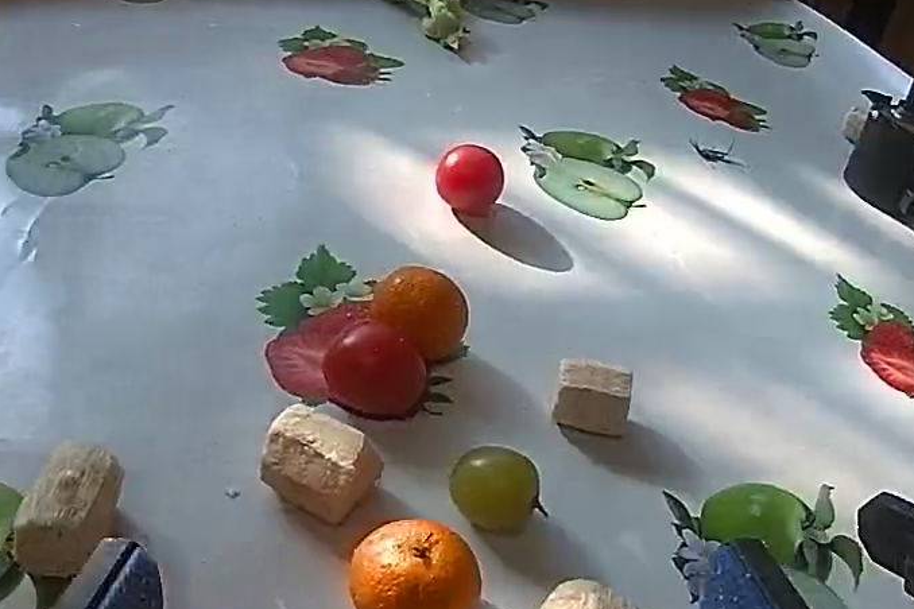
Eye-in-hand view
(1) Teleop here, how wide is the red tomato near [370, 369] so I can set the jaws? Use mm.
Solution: 35 millimetres
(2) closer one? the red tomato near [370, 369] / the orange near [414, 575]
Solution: The orange
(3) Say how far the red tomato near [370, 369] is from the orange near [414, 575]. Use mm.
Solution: 83 millimetres
